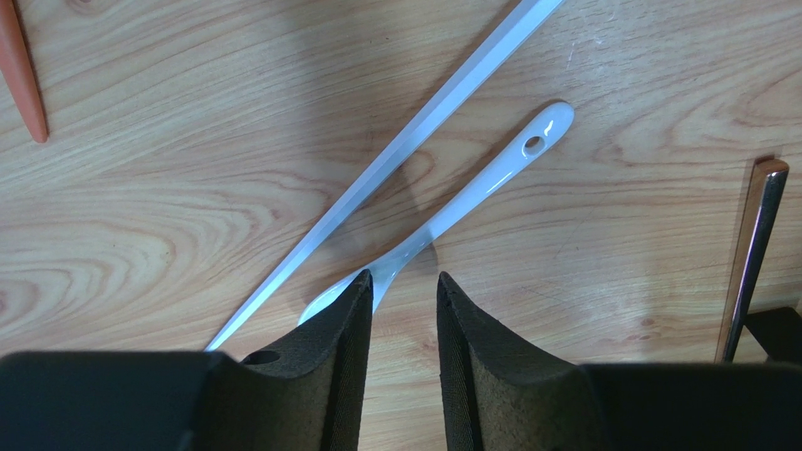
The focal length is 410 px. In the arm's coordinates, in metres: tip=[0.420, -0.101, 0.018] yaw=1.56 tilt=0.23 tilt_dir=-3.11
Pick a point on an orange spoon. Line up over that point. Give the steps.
Orange spoon: pixel (29, 99)
Where the gripper would land: (405, 270)
Gap right in the picture ≈ -0.104 m
Gap up in the picture ≈ 0.066 m
Picture right, in the arm's axes = (cos(yaw), sin(yaw)) = (cos(1.56), sin(1.56)) = (0.011, 1.000)
Picture up, in the arm's axes = (-sin(yaw), cos(yaw)) = (-1.000, 0.011)
Move = gap right × picture right + gap up × picture up = -0.104 × (0.011, 1.000) + 0.066 × (-1.000, 0.011) = (-0.067, -0.103) m
Goal = tip + move = (0.420, -0.101) + (-0.067, -0.103) = (0.353, -0.204) m
Distance to move = √((-0.067)² + (-0.103)²) = 0.123 m
Lined up to begin with (within 0.02 m)? 0.123 ≥ 0.02, so no
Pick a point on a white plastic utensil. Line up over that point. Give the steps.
White plastic utensil: pixel (549, 124)
Where the gripper would land: (405, 270)
Gap right in the picture ≈ 0.041 m
Gap up in the picture ≈ 0.059 m
Picture right, in the arm's axes = (cos(yaw), sin(yaw)) = (cos(1.56), sin(1.56)) = (0.011, 1.000)
Picture up, in the arm's axes = (-sin(yaw), cos(yaw)) = (-1.000, 0.011)
Move = gap right × picture right + gap up × picture up = 0.041 × (0.011, 1.000) + 0.059 × (-1.000, 0.011) = (-0.059, 0.042) m
Goal = tip + move = (0.420, -0.101) + (-0.059, 0.042) = (0.361, -0.059) m
Distance to move = √((-0.059)² + 0.042²) = 0.072 m
Lined up to begin with (within 0.02 m)? 0.072 ≥ 0.02, so no
